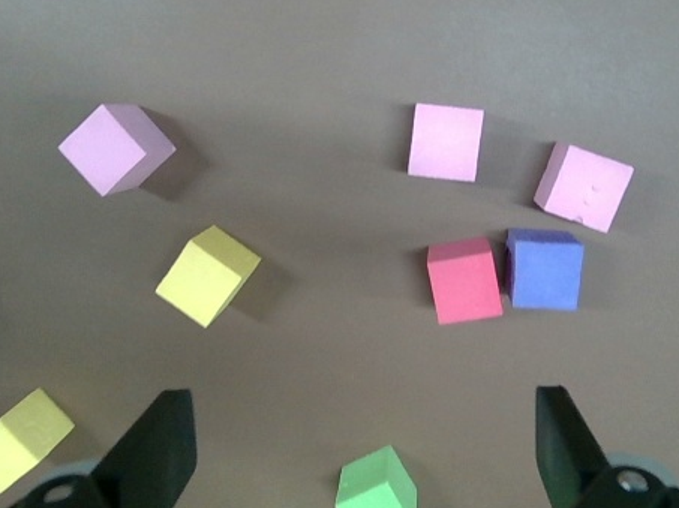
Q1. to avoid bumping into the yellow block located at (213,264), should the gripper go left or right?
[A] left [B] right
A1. [B] right

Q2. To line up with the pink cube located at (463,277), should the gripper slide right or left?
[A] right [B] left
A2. [A] right

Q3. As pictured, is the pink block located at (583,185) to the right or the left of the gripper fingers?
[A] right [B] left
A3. [A] right

